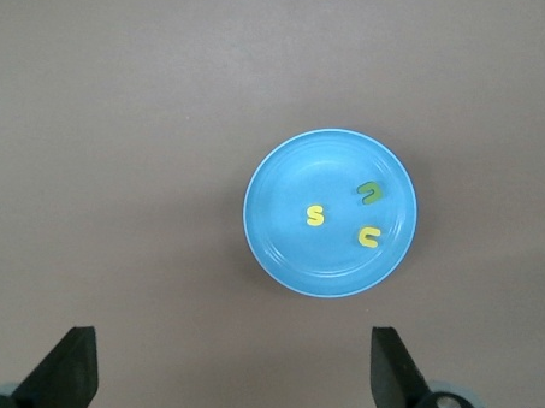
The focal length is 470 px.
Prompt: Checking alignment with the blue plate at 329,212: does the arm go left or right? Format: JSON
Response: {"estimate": "right"}

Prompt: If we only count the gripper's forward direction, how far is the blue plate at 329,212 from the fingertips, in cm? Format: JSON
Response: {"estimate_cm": 38}

